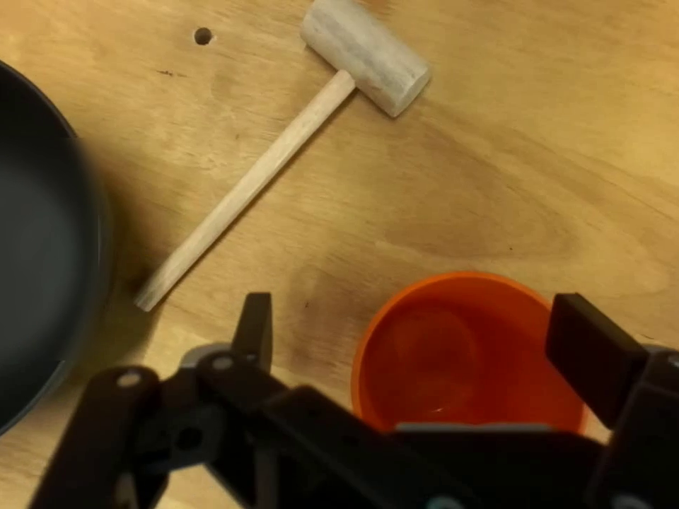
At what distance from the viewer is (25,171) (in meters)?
0.255

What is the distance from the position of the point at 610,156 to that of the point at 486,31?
0.090 m

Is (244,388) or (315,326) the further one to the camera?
(315,326)

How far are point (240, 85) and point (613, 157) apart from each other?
7.62 inches

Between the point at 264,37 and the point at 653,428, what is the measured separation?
0.816 feet

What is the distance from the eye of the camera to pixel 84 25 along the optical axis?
0.270 m

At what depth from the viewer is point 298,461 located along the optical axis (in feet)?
0.279

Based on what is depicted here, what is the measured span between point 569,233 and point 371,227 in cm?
9.8

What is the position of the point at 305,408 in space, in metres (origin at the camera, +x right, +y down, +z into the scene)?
(-0.006, 0.027, 0.091)

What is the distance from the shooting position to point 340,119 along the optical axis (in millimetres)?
268

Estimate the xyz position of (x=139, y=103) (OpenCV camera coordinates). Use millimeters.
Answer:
(-104, -79, 267)

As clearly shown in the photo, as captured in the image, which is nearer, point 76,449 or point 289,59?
point 76,449

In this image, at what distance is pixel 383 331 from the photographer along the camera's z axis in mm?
251

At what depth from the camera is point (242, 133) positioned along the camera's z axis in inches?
10.47

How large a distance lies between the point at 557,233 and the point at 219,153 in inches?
6.90

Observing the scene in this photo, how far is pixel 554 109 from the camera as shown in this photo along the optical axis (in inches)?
10.63

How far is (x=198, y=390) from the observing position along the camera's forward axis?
10.9cm

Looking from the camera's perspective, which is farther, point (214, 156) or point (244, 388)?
point (214, 156)

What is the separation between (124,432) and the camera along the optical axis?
0.089 meters

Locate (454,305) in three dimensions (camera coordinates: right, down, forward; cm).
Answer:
(5.2, 2.3, 23.7)

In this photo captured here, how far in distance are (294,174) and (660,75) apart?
0.193 metres
